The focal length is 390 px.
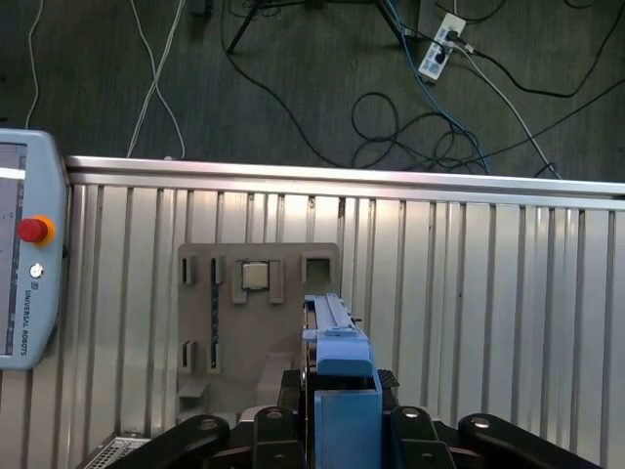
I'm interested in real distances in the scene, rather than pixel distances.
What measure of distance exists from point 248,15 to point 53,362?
48.32 inches

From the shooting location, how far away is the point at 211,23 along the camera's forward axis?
4.495 ft

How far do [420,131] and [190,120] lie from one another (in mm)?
811

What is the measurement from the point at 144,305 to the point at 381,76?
1.178 meters

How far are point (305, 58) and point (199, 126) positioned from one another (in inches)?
17.48

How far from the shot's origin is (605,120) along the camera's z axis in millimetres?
1368

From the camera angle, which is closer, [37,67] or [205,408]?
[205,408]

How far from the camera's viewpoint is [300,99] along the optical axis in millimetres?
1363

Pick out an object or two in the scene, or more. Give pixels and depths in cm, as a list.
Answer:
- small silver chip (257, 277): 49.1 cm
- grey holder plate (292, 303): 49.7 cm
- slatted table (488, 293): 51.0 cm
- teach pendant (24, 255): 47.3 cm
- disk (338, 336): 14.6 cm

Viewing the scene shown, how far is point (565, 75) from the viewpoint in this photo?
137.7cm

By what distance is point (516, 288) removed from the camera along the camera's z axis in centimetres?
50.9

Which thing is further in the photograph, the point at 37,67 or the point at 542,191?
the point at 37,67

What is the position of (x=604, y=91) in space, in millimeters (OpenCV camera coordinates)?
(1052, -528, 1373)

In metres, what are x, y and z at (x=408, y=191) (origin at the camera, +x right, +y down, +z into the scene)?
(0.130, -0.062, 0.511)

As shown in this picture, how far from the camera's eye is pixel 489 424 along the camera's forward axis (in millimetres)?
110

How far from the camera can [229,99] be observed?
136.6 cm

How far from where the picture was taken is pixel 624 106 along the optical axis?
1.367 meters
